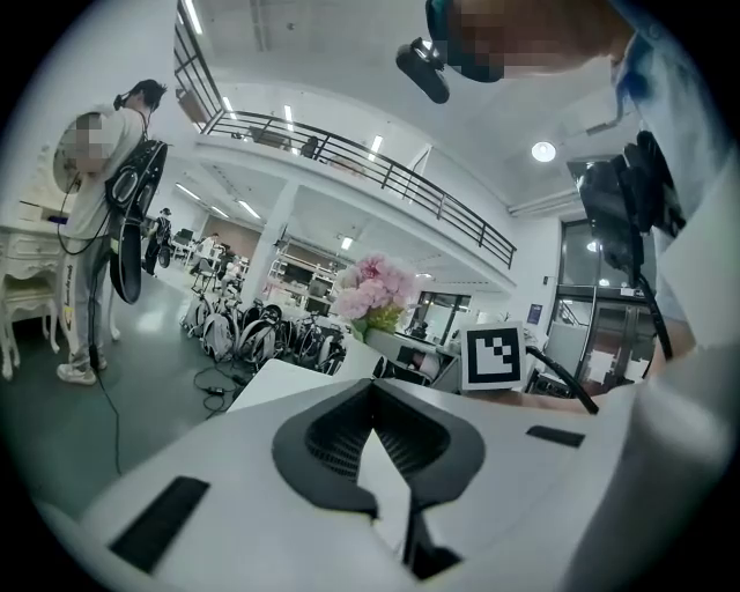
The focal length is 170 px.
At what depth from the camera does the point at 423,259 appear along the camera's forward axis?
13.923ft

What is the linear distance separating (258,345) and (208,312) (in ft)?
2.212

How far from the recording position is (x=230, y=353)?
1.285 metres

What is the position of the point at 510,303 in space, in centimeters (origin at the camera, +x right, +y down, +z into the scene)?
(342.3, 18.4, 358.5)

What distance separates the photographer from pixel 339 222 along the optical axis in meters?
3.744

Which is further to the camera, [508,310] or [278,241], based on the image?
[508,310]

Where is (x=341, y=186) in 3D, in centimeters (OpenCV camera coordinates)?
(-45.5, -178.1, 255.8)

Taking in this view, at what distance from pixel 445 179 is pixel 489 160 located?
1.458 m

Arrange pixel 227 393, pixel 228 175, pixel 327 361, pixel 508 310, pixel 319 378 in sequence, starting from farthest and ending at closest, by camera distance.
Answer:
pixel 508 310 → pixel 228 175 → pixel 327 361 → pixel 227 393 → pixel 319 378

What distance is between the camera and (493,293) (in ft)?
13.637

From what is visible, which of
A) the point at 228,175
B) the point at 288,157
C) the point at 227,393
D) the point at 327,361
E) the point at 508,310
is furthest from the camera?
the point at 508,310

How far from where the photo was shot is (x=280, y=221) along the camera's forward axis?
7.751 feet

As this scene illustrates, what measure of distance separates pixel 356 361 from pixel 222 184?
5348 millimetres

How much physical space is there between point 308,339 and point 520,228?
18.504 feet

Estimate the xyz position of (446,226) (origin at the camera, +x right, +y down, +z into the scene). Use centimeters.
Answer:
(143.3, -130.2, 296.9)

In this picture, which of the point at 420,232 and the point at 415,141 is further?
the point at 415,141

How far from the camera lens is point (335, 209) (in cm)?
310.2

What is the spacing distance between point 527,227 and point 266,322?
5.926 m

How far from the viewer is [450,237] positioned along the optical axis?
118.52 inches

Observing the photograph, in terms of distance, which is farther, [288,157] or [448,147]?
[448,147]

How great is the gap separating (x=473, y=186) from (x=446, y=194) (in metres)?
1.163

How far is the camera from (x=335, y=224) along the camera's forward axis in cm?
398.6

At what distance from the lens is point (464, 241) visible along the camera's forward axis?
121.62 inches
